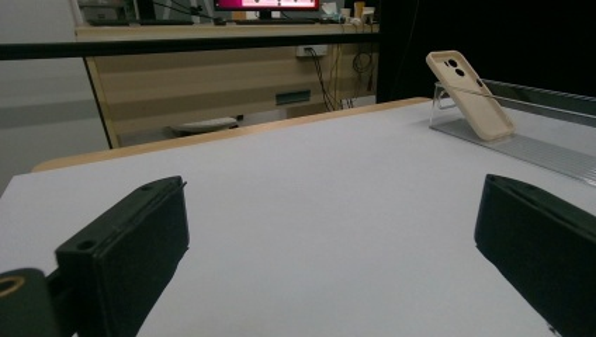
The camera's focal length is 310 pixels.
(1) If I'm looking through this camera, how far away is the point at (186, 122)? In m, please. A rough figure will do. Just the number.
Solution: 1.45
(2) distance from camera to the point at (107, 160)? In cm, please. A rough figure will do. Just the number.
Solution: 39
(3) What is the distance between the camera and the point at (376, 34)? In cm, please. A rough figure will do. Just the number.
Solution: 143
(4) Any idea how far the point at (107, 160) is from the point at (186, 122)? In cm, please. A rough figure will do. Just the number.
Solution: 112
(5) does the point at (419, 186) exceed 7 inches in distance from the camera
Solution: yes
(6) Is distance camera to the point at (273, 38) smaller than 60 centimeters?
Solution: no
